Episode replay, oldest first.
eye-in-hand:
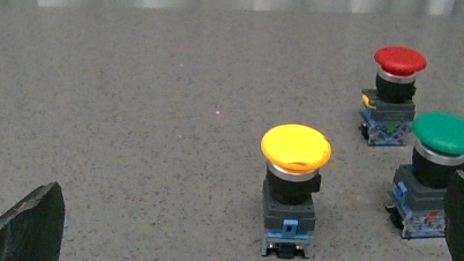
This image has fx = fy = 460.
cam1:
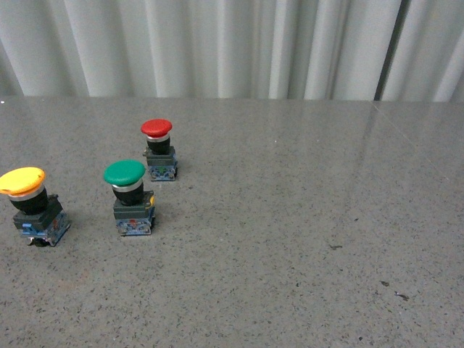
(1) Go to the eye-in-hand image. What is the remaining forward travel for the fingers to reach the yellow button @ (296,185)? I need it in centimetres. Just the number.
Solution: 11.6
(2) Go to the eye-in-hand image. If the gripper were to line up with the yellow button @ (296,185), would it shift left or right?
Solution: right
